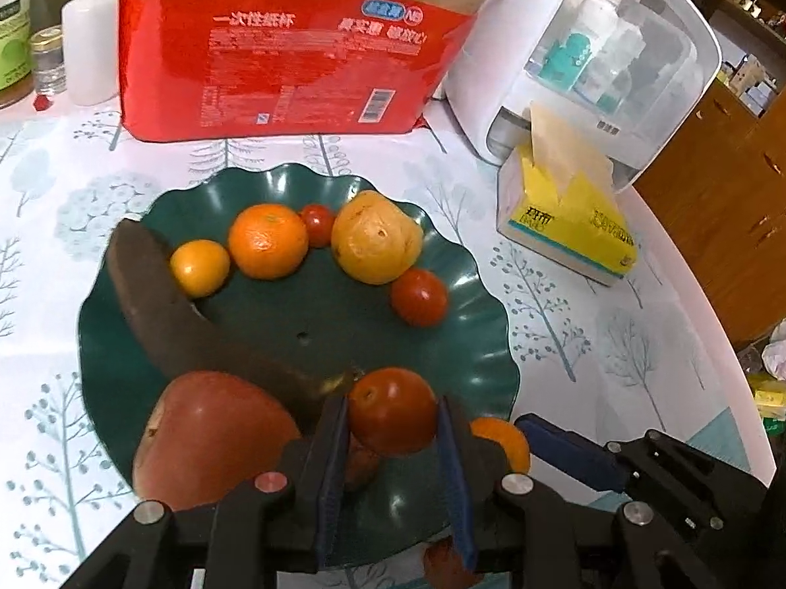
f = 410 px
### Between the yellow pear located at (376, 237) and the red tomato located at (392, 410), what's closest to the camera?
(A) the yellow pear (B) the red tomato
(B) the red tomato

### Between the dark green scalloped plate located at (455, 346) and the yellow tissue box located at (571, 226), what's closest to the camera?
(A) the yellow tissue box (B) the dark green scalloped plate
(B) the dark green scalloped plate

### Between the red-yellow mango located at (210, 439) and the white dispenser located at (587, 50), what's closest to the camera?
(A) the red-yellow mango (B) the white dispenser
(A) the red-yellow mango

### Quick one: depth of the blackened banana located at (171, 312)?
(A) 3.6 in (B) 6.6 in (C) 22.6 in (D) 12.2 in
(B) 6.6 in

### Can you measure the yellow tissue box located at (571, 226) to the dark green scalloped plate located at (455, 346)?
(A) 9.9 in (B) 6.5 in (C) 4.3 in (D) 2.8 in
(B) 6.5 in

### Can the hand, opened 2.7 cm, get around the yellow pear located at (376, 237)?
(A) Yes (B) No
(B) No

